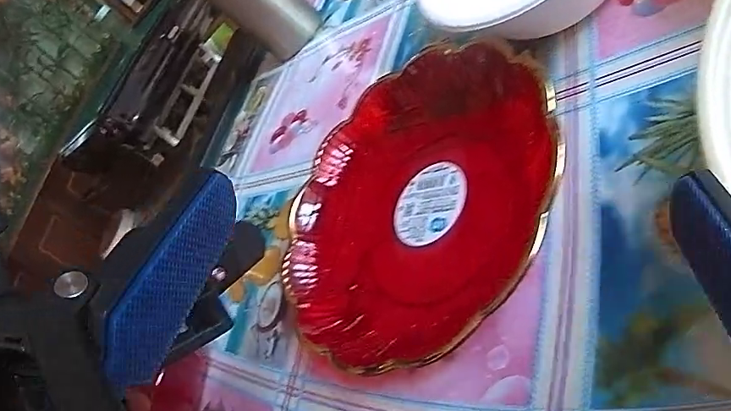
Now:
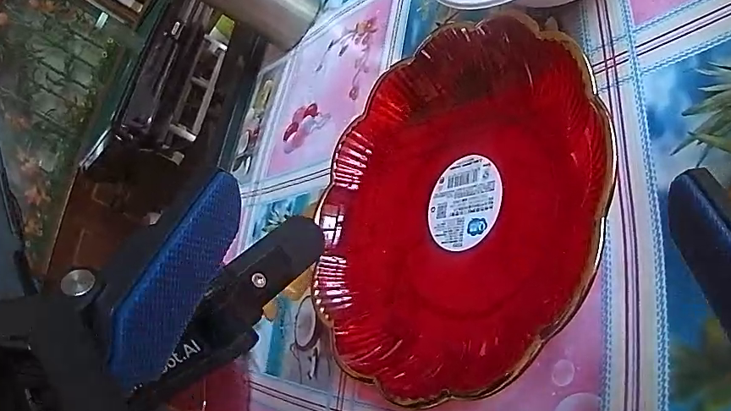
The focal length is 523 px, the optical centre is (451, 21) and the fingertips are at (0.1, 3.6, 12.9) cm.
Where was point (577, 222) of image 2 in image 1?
[524, 226]
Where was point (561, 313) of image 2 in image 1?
[498, 294]
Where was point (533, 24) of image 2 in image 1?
[508, 51]
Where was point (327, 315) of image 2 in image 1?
[293, 292]
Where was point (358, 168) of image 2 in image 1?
[338, 167]
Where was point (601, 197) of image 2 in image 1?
[546, 206]
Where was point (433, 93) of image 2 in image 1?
[414, 105]
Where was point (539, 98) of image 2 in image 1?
[505, 117]
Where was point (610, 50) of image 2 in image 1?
[573, 80]
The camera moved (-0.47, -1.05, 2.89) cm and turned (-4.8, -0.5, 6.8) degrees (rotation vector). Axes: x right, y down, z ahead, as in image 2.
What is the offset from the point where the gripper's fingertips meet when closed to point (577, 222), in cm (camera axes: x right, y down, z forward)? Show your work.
Match in image 1: (524, 226)
Lens distortion: significant, but it mostly cancels in the depth
Corrected for the turn = (524, 226) rotated by (4.8, 0.5, -6.8) degrees = (547, 167)
Shift in y = 167 − 222 = -55 px
Pixels from centre = 167 − 21 = 146 px
Depth = (focal length × move down − pixels from centre × move ahead) ÷ shift = (523 × (-1.05) − 146 × 2.89) ÷ (-55) = (-549.15 − 421.94) ÷ (-55) = -971.09 ÷ (-55) = 17.7 cm
Right of the camera ≈ 4.6 cm
Down from the camera ≈ 7.4 cm
Offset = (right, down, depth) − fingertips = (4.6, 7.4, 17.7) − (0.1, 3.6, 12.9) = (4.5, 3.8, 4.8) cm
Between the fingers? no
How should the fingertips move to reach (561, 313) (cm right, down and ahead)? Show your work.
Match in image 1: (498, 294)
Lens distortion: too large to triangulate
Depth by eye ≈ 12.9 cm
Right of the camera ≈ 3.1 cm
Down from the camera ≈ 8.3 cm
Offset = (right, down, depth) − fingertips = (3.1, 8.3, 12.9) − (0.1, 3.6, 12.9) = (3.0, 4.7, 0.0) cm
Between the fingers? no
